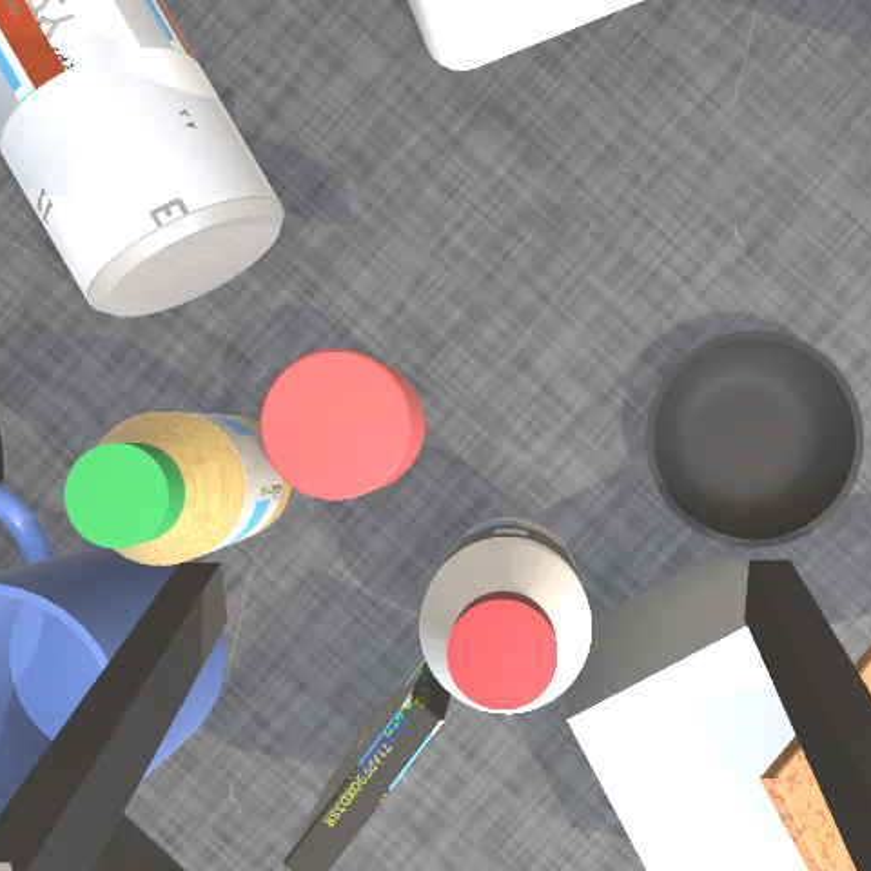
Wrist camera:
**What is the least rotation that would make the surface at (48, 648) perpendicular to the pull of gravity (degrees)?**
0°.

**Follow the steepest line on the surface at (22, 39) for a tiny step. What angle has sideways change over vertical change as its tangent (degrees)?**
86°.

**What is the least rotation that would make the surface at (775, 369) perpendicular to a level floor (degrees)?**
45°.

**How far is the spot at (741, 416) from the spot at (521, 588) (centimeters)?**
13.4 cm.

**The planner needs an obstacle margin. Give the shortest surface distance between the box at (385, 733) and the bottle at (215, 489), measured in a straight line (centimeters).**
7.7 cm.

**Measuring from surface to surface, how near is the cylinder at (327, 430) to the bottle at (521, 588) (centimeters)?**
3.3 cm.

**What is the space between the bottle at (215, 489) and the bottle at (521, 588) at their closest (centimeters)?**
6.6 cm.

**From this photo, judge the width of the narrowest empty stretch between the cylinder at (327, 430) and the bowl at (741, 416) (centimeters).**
8.3 cm.

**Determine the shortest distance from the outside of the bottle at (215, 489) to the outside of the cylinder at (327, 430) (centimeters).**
0.4 cm.

